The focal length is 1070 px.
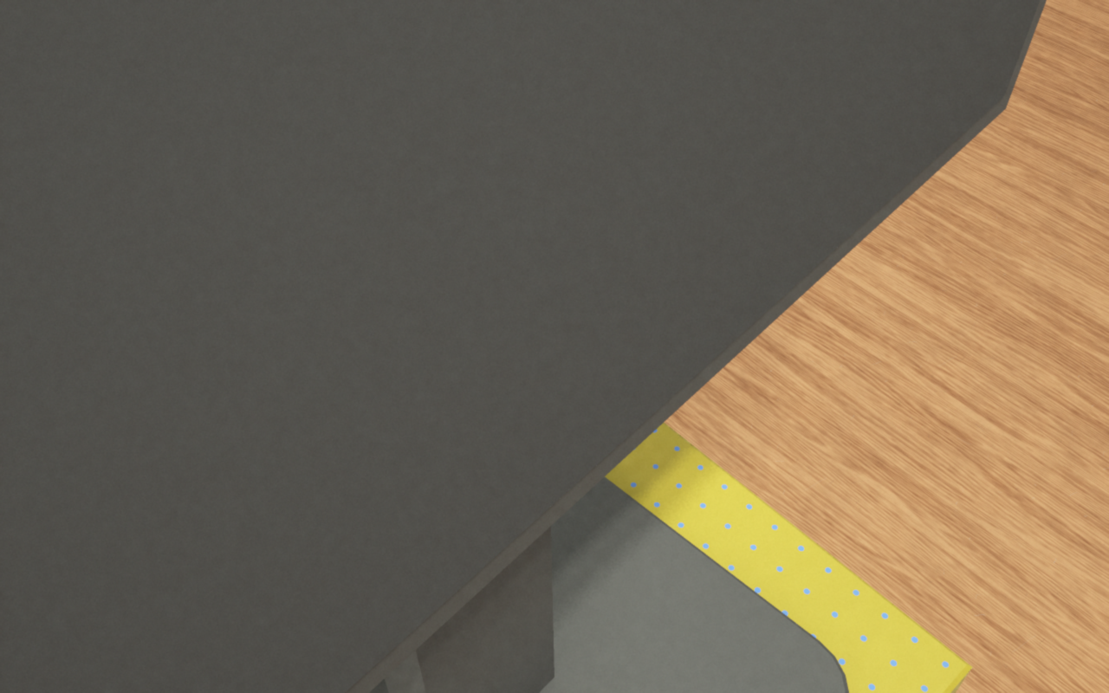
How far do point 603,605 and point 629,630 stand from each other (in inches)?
0.57

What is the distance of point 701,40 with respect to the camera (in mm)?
220

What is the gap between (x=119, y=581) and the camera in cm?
17.4

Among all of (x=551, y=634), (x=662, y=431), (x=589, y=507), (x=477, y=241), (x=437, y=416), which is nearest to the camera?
(x=477, y=241)

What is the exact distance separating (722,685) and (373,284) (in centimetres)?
27.9

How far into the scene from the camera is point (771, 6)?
0.235 m

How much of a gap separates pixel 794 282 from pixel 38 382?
250 millimetres

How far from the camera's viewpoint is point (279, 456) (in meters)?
0.188

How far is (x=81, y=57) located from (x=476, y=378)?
0.384 feet

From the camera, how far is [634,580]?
0.435m

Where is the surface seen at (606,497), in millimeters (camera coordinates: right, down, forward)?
(22, 65, 461)

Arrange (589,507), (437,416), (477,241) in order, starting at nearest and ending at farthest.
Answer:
(477,241), (437,416), (589,507)

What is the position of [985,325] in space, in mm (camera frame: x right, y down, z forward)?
(665, -33, 1649)

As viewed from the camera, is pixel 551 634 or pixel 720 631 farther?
pixel 720 631

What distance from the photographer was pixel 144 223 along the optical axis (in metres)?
0.140

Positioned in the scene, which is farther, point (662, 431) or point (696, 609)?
point (662, 431)

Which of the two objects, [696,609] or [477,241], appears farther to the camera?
[696,609]

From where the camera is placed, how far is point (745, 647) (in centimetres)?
41.5

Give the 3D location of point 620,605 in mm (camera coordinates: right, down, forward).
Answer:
(26, 104, 427)

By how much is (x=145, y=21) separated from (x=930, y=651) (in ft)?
1.286

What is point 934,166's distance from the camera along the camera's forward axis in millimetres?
392

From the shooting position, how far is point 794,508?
4.714ft

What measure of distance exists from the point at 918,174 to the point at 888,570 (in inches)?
43.08
